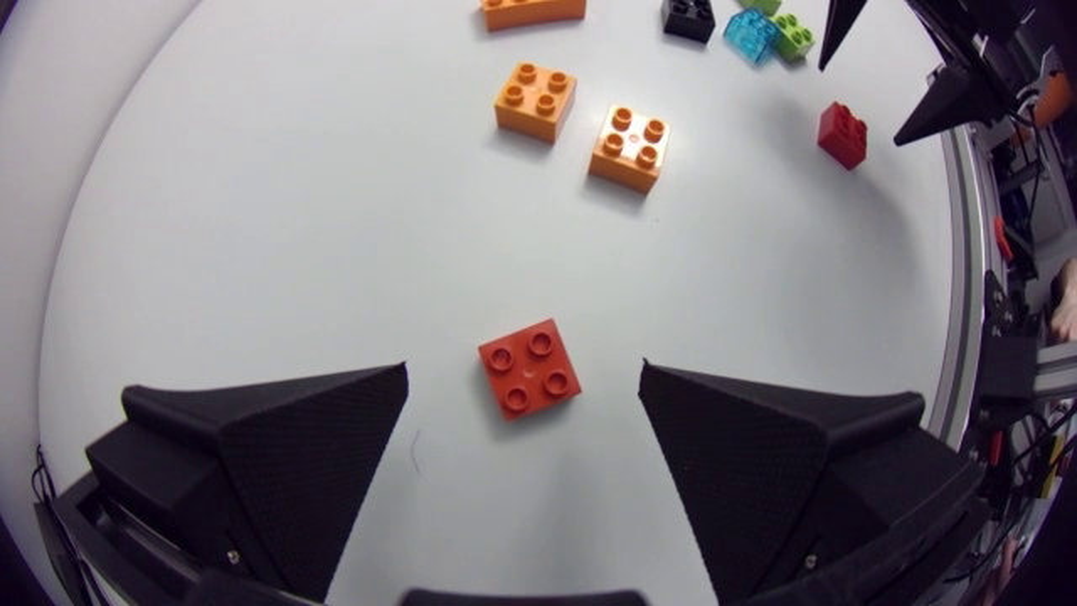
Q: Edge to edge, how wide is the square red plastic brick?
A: 32 millimetres
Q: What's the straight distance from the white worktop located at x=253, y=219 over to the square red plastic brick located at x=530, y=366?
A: 178 millimetres
